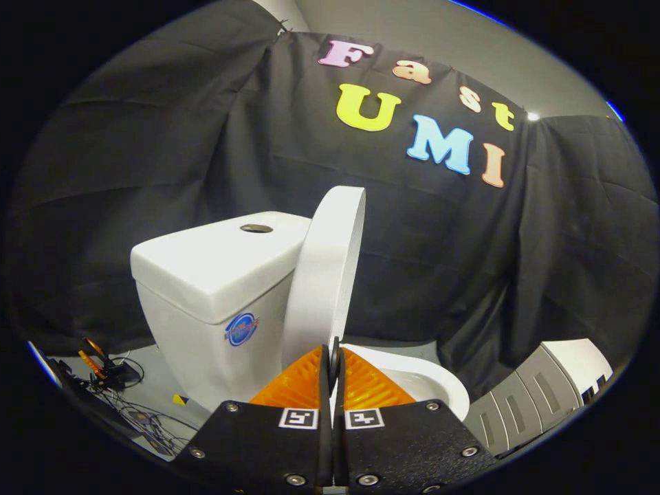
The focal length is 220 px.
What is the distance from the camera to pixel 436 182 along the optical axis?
1.018m

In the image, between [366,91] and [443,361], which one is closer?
[366,91]

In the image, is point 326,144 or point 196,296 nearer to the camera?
point 196,296

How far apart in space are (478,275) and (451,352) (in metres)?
0.658

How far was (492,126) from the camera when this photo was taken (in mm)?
892

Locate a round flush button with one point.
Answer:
[255,227]

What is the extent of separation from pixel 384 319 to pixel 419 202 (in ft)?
2.604

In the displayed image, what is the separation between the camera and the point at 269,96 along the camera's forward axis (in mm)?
865

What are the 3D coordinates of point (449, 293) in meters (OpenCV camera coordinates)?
(0.724, 0.318, 1.183)

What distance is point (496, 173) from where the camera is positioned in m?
0.969

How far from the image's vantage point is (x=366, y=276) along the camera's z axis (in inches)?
45.54

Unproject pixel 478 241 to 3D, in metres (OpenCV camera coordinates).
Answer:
(0.855, -0.043, 1.075)

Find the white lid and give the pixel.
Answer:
(328, 272)

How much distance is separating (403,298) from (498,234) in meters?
0.739

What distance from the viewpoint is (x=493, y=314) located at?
101.4 centimetres

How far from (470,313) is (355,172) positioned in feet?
3.980

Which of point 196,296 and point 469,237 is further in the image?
point 469,237

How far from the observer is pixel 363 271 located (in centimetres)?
115.1

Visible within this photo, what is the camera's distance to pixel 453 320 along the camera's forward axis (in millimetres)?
1247
